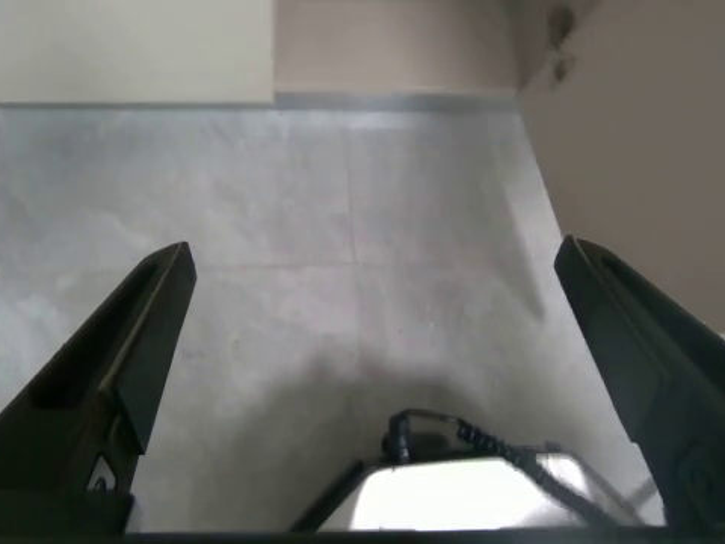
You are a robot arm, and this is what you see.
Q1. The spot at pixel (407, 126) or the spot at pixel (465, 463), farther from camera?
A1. the spot at pixel (407, 126)

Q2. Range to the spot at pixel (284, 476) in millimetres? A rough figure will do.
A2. 725 millimeters

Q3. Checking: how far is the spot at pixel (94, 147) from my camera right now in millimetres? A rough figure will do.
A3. 750 millimeters

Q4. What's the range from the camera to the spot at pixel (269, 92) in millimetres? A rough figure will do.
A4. 681 millimeters

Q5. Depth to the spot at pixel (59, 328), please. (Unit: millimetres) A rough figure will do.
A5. 689 millimeters

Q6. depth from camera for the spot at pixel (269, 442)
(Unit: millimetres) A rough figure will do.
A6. 729 millimeters

